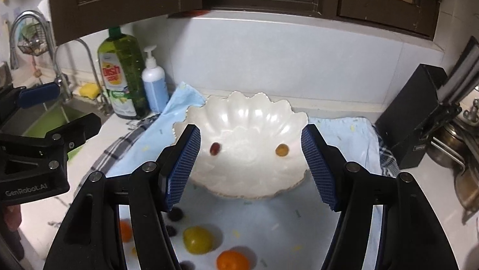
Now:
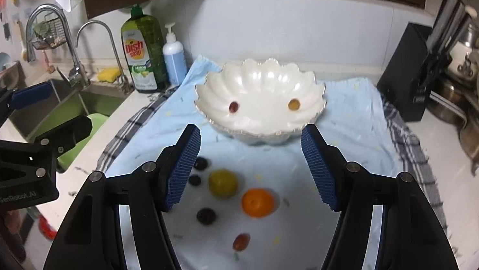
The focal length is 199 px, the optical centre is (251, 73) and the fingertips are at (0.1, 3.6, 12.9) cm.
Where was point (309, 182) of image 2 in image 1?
[289, 241]
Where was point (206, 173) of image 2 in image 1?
[181, 226]
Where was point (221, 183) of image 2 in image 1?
[195, 243]
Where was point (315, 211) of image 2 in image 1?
[296, 264]
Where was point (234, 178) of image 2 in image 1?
[210, 236]
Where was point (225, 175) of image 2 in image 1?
[199, 234]
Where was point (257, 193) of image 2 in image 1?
[232, 257]
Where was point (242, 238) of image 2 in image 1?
out of view
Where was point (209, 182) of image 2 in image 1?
[184, 237]
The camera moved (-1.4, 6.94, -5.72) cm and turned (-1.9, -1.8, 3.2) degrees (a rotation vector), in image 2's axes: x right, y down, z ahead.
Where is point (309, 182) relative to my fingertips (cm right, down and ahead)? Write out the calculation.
Match in image 1: (289, 241)
Lens distortion: too large to triangulate
Depth by eye ≈ 28.3 cm
Right of the camera ≈ 9.6 cm
Down from the camera ≈ 18.0 cm
From the fingertips = (right, down, depth) - fingertips = (9.6, 18.0, 28.3) - (0.1, 3.6, 12.9) = (9.5, 14.4, 15.4) cm
Between the fingers? no
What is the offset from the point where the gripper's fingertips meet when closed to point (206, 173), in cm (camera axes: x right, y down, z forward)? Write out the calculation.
Match in image 1: (181, 226)
Lens distortion: too large to triangulate
Depth by eye ≈ 30.6 cm
Right of the camera ≈ -7.7 cm
Down from the camera ≈ 17.3 cm
From the fingertips = (right, down, depth) - fingertips = (-7.7, 17.3, 30.6) - (0.1, 3.6, 12.9) = (-7.8, 13.7, 17.7) cm
Between the fingers? no
